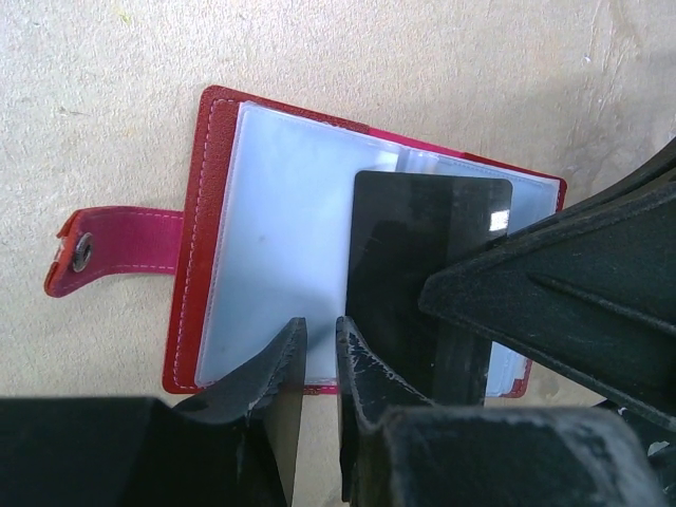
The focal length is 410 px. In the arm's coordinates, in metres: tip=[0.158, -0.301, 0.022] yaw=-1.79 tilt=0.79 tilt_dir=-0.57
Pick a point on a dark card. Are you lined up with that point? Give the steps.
Dark card: at (416, 222)
Spot straight below the gripper: (317, 323)
Offset right in the image ~ 0.035 m
Offset up in the image ~ 0.037 m
Image right, in the arm's axes = (cos(yaw), sin(yaw)) = (cos(-1.79), sin(-1.79)) = (-0.217, -0.976)
Image up, in the arm's axes = (-sin(yaw), cos(yaw)) = (0.976, -0.217)
Move = offset right * image right + offset up * image up = 0.035 * (-0.217, -0.976) + 0.037 * (0.976, -0.217) = (0.029, -0.042) m
Goal = tip + move = (0.158, -0.301) + (0.029, -0.042) = (0.187, -0.343) m
Distance to move = sqrt(0.029**2 + (-0.042)**2) = 0.051 m
Lined up (within 0.02 m)? 0.051 >= 0.02, so no
